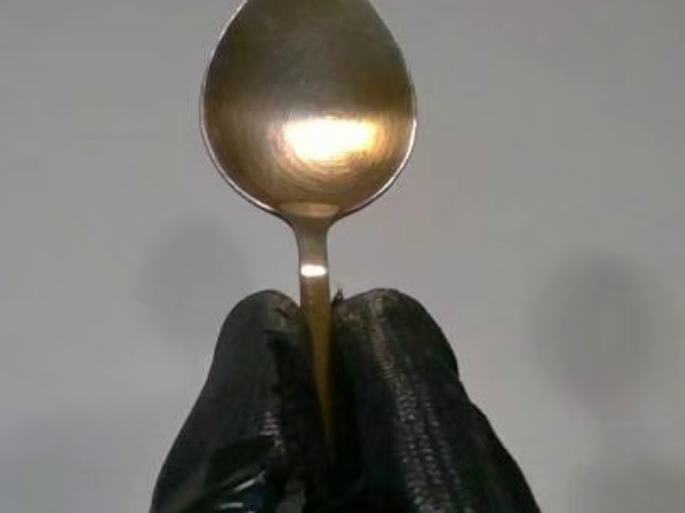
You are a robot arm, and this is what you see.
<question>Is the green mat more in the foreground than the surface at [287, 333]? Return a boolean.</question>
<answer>Not in this picture.</answer>
<question>Find the spoon. Give the pixel, then the depth in centimeters.</question>
<answer>[311, 95], 12.3 cm</answer>
